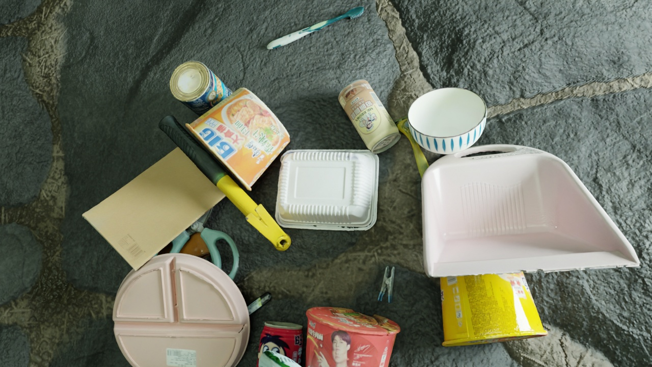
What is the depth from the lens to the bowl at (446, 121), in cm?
72.7
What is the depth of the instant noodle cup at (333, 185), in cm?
76.5
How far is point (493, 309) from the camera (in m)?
0.590
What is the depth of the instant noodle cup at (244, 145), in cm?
77.6
